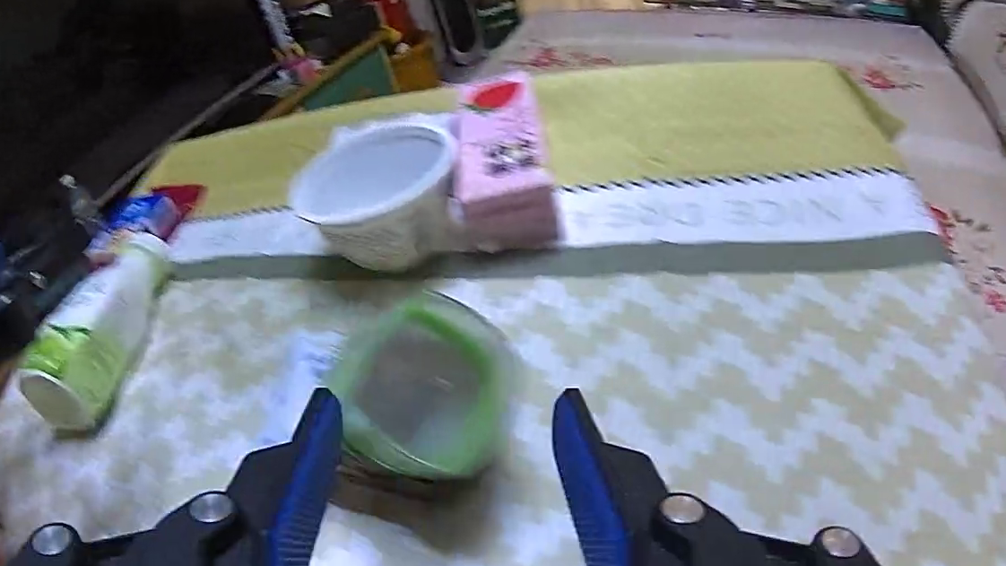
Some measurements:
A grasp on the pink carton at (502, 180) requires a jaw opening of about 47 millimeters.
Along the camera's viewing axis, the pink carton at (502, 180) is 273 millimeters out.
